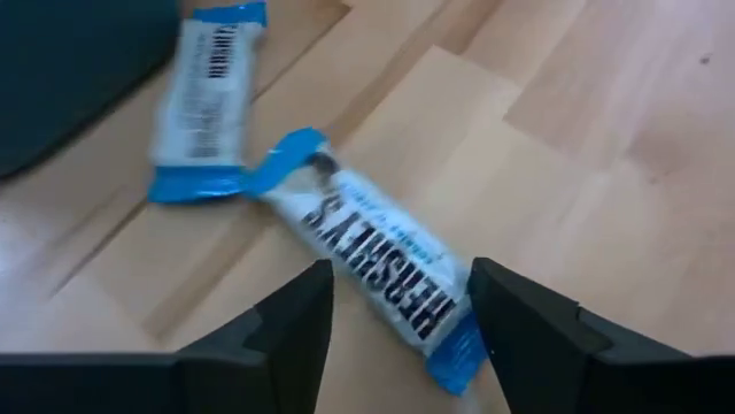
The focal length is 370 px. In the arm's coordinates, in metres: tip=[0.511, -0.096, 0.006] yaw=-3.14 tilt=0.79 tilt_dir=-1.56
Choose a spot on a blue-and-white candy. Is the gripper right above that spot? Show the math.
Blue-and-white candy: at (379, 270)
Spot straight below the gripper: (405, 275)
Offset right in the picture ≈ -0.008 m
Offset up in the picture ≈ 0.001 m
Picture right, in the arm's axes = (cos(yaw), sin(yaw)) = (cos(-3.14), sin(-3.14)) = (-1.000, -0.002)
Picture up, in the arm's axes = (-sin(yaw), cos(yaw)) = (0.002, -1.000)
Move = offset right · picture right + offset up · picture up = -0.008 · (-1.000, -0.002) + 0.001 · (0.002, -1.000) = (0.008, -0.001) m
New position = tip + move = (0.511, -0.096) + (0.008, -0.001) = (0.519, -0.097) m
Length of the move = √(0.008² + (-0.001)²) = 0.008 m
Lined up (within 0.02 m)? 0.008 < 0.02, so yes
